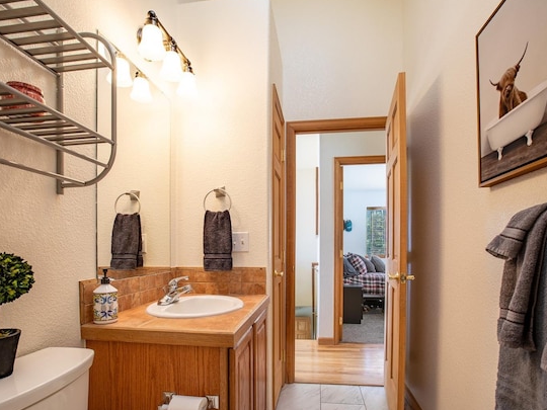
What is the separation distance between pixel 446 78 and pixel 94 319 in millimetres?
2044

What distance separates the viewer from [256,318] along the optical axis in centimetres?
153

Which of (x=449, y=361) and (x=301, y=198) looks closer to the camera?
(x=449, y=361)

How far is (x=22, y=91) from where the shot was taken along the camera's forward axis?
842 millimetres

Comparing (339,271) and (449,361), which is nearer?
(449,361)

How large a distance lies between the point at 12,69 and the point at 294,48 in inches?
90.5

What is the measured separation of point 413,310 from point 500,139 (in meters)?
1.51

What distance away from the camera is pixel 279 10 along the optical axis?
2821mm

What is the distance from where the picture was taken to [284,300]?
2578 mm

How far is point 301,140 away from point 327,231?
5.11 ft

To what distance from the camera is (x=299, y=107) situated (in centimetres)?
276

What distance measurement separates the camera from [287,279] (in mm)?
2645

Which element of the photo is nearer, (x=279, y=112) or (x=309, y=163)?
(x=279, y=112)

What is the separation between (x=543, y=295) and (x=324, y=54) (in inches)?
98.2

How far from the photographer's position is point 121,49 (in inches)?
59.2

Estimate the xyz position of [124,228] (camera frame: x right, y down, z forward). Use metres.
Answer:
(-0.70, 0.11, 1.48)

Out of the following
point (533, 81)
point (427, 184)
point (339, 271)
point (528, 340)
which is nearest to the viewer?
point (528, 340)

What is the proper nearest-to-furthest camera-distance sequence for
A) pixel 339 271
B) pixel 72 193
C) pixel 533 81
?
1. pixel 533 81
2. pixel 72 193
3. pixel 339 271

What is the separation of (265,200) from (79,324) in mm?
1083

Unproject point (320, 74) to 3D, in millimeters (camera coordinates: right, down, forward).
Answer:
(402, -1118, 2746)

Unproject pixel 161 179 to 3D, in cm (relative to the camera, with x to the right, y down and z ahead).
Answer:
(-65, -15, 183)

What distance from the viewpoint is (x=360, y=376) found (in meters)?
2.66

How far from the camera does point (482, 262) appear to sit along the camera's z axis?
52.7 inches
